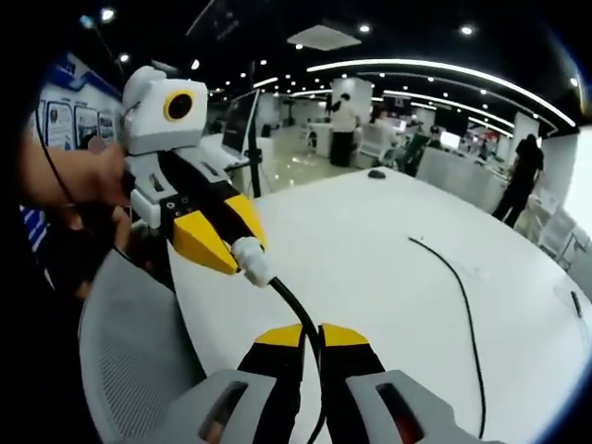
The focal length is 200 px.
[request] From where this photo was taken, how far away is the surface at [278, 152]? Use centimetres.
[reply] around 454.0 centimetres
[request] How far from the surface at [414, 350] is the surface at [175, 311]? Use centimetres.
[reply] around 44.1 centimetres
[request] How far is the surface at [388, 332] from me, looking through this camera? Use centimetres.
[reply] around 27.8 centimetres
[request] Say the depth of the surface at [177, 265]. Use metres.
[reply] around 0.395 metres
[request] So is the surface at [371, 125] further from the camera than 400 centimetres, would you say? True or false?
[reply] false
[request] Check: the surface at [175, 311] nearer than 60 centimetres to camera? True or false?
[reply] true
